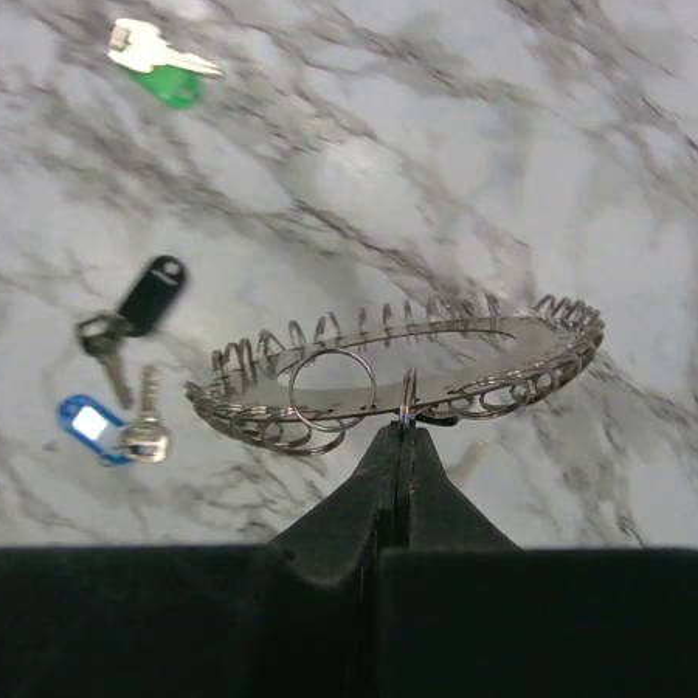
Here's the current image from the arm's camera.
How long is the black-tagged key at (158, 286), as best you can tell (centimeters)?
4.4
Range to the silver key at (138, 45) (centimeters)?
30.9
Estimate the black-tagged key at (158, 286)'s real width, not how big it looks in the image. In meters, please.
0.021
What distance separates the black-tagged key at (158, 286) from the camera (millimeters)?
321
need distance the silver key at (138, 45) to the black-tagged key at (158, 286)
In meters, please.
0.123
